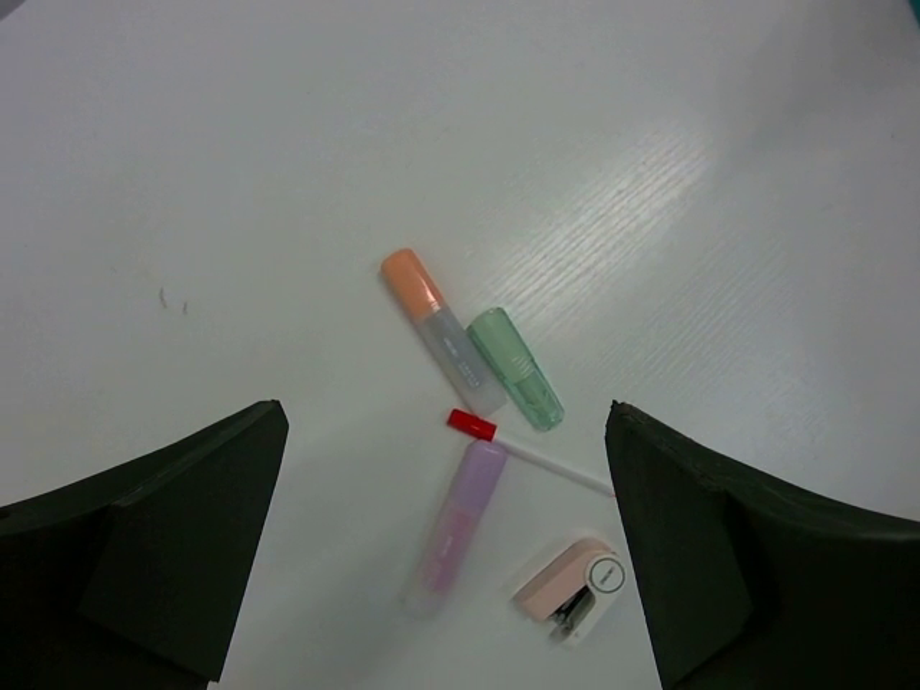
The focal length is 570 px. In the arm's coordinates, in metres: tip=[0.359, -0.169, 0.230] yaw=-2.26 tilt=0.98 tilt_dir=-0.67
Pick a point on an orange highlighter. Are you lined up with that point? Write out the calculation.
Orange highlighter: at (457, 358)
Going straight down, the gripper lands at: (462, 412)
Error right in the picture ≈ -0.002 m
Error up in the picture ≈ 0.034 m
Picture right, in the arm's axes = (cos(yaw), sin(yaw)) = (cos(-2.26), sin(-2.26)) = (-0.636, -0.772)
Picture up, in the arm's axes = (-sin(yaw), cos(yaw)) = (0.772, -0.636)
Move = error right × picture right + error up × picture up = -0.002 × (-0.636, -0.772) + 0.034 × (0.772, -0.636) = (0.028, -0.020) m
Goal = tip + move = (0.359, -0.169) + (0.028, -0.020) = (0.387, -0.189) m
Distance to move = √(0.028² + (-0.020)²) = 0.034 m
Lined up (within 0.02 m)? 0.034 ≥ 0.02, so no
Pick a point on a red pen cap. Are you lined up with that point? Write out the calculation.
Red pen cap: at (477, 427)
Going straight down, the gripper lands at: (462, 412)
Error right in the picture ≈ 0.010 m
Error up in the picture ≈ -0.009 m
Picture right, in the arm's axes = (cos(yaw), sin(yaw)) = (cos(-2.26), sin(-2.26)) = (-0.636, -0.772)
Picture up, in the arm's axes = (-sin(yaw), cos(yaw)) = (0.772, -0.636)
Move = error right × picture right + error up × picture up = 0.010 × (-0.636, -0.772) + (-0.009) × (0.772, -0.636) = (-0.013, -0.002) m
Goal = tip + move = (0.359, -0.169) + (-0.013, -0.002) = (0.346, -0.171) m
Distance to move = √((-0.013)² + (-0.002)²) = 0.013 m
Lined up (within 0.02 m)? 0.013 < 0.02, so yes
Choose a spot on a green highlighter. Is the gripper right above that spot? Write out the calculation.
Green highlighter: at (496, 338)
Going straight down, the gripper lands at: (462, 412)
Error right in the picture ≈ 0.022 m
Error up in the picture ≈ 0.046 m
Picture right, in the arm's axes = (cos(yaw), sin(yaw)) = (cos(-2.26), sin(-2.26)) = (-0.636, -0.772)
Picture up, in the arm's axes = (-sin(yaw), cos(yaw)) = (0.772, -0.636)
Move = error right × picture right + error up × picture up = 0.022 × (-0.636, -0.772) + 0.046 × (0.772, -0.636) = (0.022, -0.046) m
Goal = tip + move = (0.359, -0.169) + (0.022, -0.046) = (0.381, -0.215) m
Distance to move = √(0.022² + (-0.046)²) = 0.051 m
Lined up (within 0.02 m)? 0.051 ≥ 0.02, so no
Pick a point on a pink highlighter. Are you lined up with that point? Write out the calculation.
Pink highlighter: at (475, 482)
Going straight down, the gripper lands at: (462, 412)
Error right in the picture ≈ 0.007 m
Error up in the picture ≈ -0.043 m
Picture right, in the arm's axes = (cos(yaw), sin(yaw)) = (cos(-2.26), sin(-2.26)) = (-0.636, -0.772)
Picture up, in the arm's axes = (-sin(yaw), cos(yaw)) = (0.772, -0.636)
Move = error right × picture right + error up × picture up = 0.007 × (-0.636, -0.772) + (-0.043) × (0.772, -0.636) = (-0.038, 0.022) m
Goal = tip + move = (0.359, -0.169) + (-0.038, 0.022) = (0.321, -0.147) m
Distance to move = √((-0.038)² + 0.022²) = 0.044 m
Lined up (within 0.02 m)? 0.044 ≥ 0.02, so no
